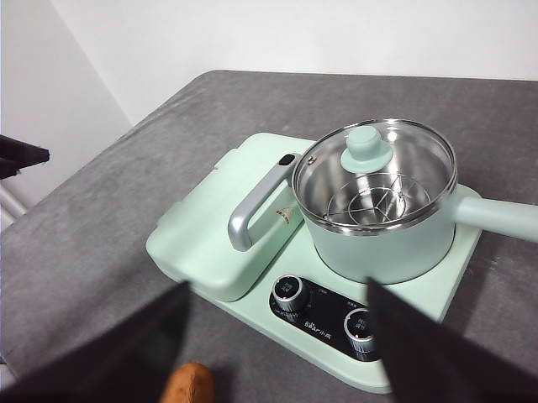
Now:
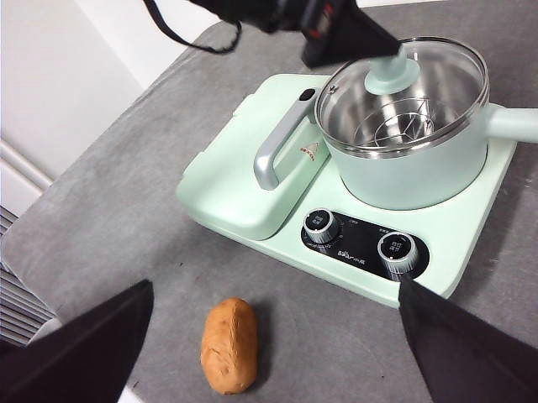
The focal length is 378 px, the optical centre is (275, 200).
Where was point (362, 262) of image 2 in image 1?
[328, 336]
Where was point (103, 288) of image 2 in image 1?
[59, 335]
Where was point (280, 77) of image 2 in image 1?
[263, 136]
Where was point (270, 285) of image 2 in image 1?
[233, 349]
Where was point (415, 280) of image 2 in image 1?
[379, 361]
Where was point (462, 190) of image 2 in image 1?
[430, 269]
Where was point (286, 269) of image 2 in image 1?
[252, 332]
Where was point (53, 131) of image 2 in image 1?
hidden
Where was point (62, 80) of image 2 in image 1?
[49, 108]
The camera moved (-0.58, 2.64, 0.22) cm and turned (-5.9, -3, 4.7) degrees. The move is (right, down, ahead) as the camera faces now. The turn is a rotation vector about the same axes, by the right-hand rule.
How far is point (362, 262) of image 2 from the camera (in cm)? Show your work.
In image 1: (328, 336)
Lens distortion: small
Without the rotation = (328, 336) rotated by (5.9, 3, -4.7) degrees = (356, 289)
Parallax in y = 289 - 262 = 27 px
Pixels from centre = 289 - 200 = 89 px
Depth = (focal length * move down - pixels from centre * move ahead) / parallax = (378 * 2.64 - 89 * 0.22) / 27 = (997.92 - 19.58) / 27 = 978.34 / 27 = 36.2 cm
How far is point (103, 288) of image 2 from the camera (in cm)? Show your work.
In image 1: (59, 335)
Lens distortion: small
Without the rotation = (59, 335) rotated by (5.9, 3, -4.7) degrees = (100, 305)
Parallax in y = 305 - 288 = 17 px
Pixels from centre = 305 - 200 = 105 px
Depth = (focal length * move down - pixels from centre * move ahead) / parallax = (378 * 2.64 - 105 * 0.22) / 17 = (997.92 - 23.1) / 17 = 974.82 / 17 = 57.3 cm
